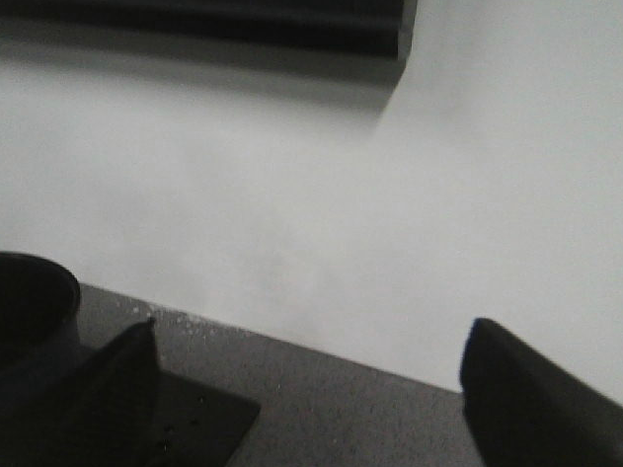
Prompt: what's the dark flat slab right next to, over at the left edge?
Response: a dark, round, open-topped container

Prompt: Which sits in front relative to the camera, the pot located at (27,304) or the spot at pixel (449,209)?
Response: The pot located at (27,304)

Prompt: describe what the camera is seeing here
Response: A dim view of a grey counter against a plain white wall, with a dark round container and a dark flat slab at left, a dark box-like edge overhead and blurry gripper fingers at the bottom.

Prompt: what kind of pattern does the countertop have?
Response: It has a fine speckled pattern.

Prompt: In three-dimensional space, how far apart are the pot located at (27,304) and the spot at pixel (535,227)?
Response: About 41.7 cm

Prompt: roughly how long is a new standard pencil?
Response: about 19 cm

